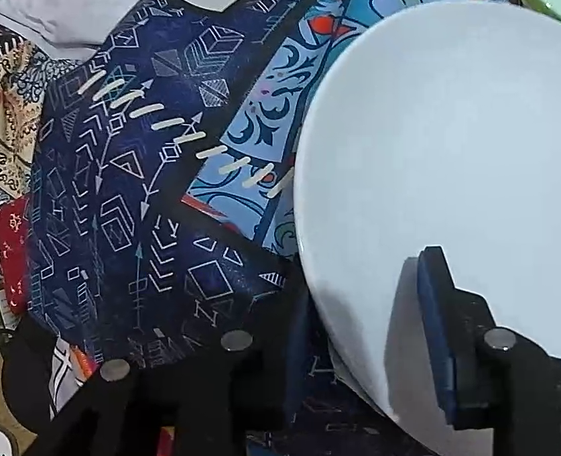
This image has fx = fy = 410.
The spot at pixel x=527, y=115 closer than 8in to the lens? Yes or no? Yes
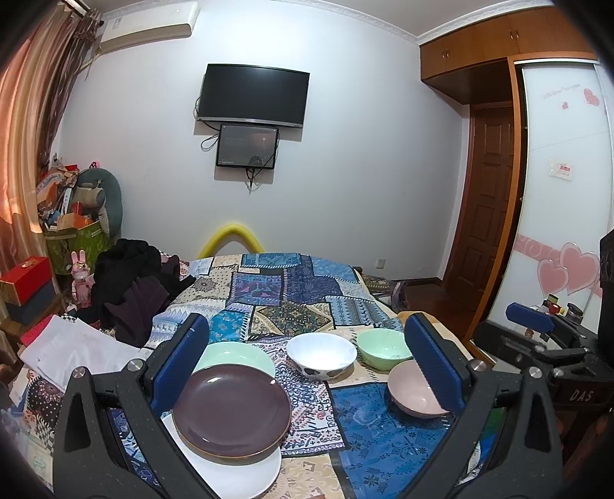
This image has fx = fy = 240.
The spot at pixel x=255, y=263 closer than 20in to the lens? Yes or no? No
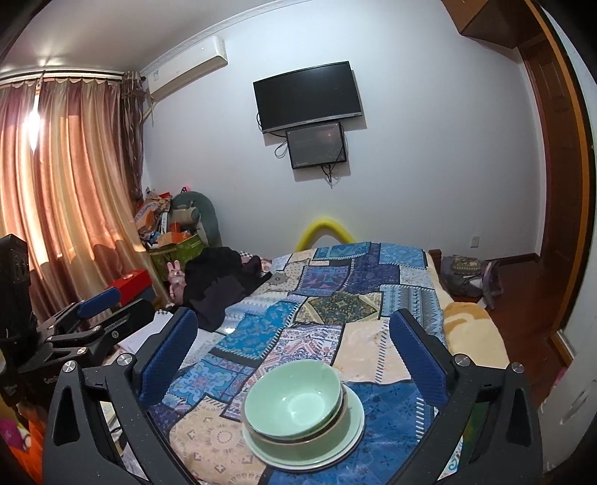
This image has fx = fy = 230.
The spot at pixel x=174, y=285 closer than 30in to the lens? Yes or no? No
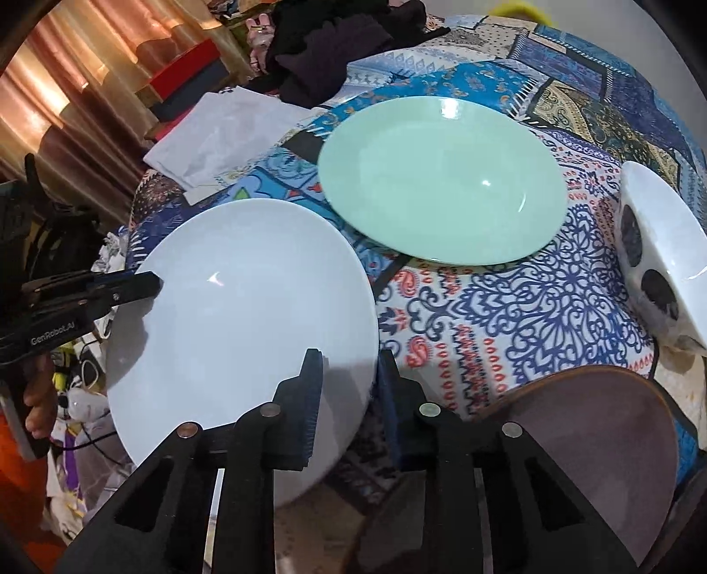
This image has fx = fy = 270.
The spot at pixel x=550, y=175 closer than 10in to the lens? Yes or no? Yes
